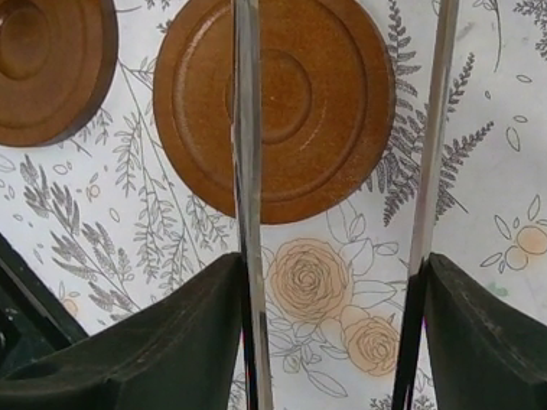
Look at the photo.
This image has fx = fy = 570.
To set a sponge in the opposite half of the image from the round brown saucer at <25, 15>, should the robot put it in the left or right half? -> right
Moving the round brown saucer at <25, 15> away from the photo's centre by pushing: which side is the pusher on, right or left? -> right
